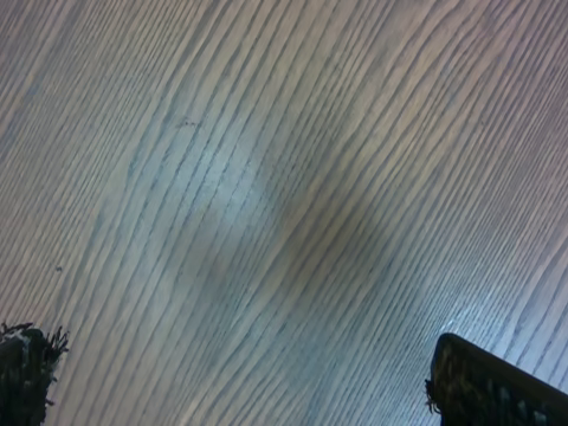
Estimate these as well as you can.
- the surface at <230, 335> z distance from camera: 267 mm
- depth to the surface at <415, 399>: 275 mm
- the surface at <432, 160> distance to camera: 271 mm
- distance from camera to the surface at <127, 60>: 258 mm
- the surface at <492, 295> camera depth: 276 mm
- depth to the surface at <307, 32>: 264 mm
